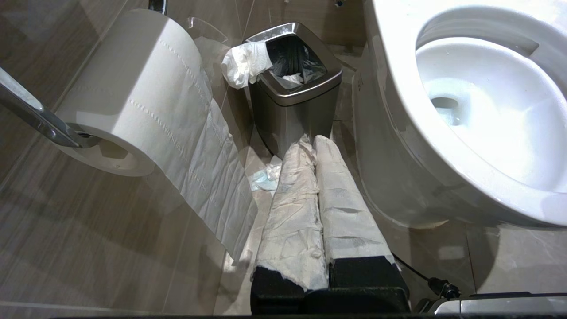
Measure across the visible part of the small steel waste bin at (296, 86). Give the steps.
Actual span ≈ 27.7 cm
Opposite edges: (286, 23), (304, 133)
Span in the image = √((304 − 286)² + (133 − 23)²) = 111 px
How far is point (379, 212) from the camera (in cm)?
78.3
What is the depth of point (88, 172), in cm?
25.7
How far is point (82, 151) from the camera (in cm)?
17.9
